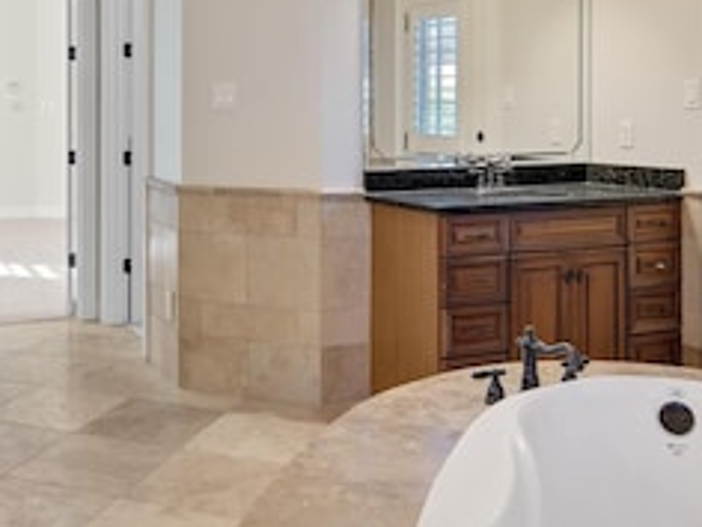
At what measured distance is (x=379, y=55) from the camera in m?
4.00

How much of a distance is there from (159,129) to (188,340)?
102 cm

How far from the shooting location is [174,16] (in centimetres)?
413

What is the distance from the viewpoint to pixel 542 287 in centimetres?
387

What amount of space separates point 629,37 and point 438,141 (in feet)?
3.17

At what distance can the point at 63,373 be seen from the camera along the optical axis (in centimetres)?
434

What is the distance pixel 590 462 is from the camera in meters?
2.41

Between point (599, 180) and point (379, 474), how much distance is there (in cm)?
278

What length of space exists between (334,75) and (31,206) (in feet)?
20.2

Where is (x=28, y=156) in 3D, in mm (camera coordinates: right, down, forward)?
(-3223, -1065, 9088)

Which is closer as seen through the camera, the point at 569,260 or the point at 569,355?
the point at 569,355

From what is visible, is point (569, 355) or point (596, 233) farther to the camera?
point (596, 233)

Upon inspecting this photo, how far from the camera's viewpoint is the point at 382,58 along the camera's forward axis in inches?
158

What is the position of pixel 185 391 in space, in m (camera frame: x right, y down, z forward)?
(-0.73, 0.54, 4.17)

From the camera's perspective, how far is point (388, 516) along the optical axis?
1.92 m

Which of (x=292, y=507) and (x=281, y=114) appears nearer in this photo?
(x=292, y=507)

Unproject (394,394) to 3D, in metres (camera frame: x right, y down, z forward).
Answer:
(0.10, 0.34, 2.66)

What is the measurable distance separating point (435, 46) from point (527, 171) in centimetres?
74

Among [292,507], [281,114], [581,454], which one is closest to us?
[292,507]

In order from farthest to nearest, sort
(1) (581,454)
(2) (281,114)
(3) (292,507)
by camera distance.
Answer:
(2) (281,114) → (1) (581,454) → (3) (292,507)

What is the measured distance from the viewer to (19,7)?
28.7 feet

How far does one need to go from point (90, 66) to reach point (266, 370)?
2.05 metres

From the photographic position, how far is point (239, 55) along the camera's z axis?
12.8 feet
